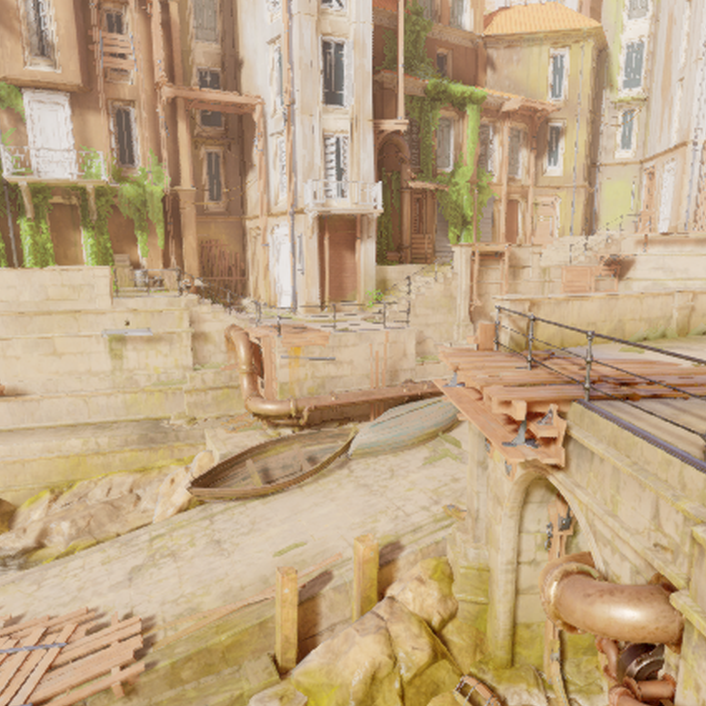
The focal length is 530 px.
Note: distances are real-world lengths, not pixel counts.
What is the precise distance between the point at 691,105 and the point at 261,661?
1241 inches

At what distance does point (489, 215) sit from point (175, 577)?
2589cm

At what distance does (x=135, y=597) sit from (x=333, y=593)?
189 inches

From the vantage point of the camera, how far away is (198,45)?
2633 centimetres

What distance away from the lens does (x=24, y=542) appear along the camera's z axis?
16633 millimetres

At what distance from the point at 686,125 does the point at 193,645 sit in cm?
3198

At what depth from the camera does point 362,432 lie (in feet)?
55.4

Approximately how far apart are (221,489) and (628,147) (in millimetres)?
32623

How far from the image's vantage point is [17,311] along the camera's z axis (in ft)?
62.0

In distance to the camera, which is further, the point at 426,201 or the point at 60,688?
the point at 426,201

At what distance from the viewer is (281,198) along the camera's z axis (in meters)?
25.6

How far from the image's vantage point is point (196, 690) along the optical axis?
10223 mm

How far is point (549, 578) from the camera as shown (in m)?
5.67

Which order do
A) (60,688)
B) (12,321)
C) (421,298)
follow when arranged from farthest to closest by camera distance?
(421,298) > (12,321) > (60,688)

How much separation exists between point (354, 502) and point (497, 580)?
5312mm

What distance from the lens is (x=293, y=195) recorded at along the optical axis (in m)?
23.8

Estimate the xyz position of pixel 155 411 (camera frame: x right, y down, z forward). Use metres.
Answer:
(-7.45, 2.23, 20.26)

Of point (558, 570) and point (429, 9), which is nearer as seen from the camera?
point (558, 570)

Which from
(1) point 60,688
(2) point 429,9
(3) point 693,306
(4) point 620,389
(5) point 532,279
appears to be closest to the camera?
(4) point 620,389

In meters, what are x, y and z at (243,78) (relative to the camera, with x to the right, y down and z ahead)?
(-5.30, -13.33, 26.52)

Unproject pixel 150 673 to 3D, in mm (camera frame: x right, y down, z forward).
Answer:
(-3849, 6130, 10055)

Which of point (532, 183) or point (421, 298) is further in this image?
point (532, 183)

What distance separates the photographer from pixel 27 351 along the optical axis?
1912cm
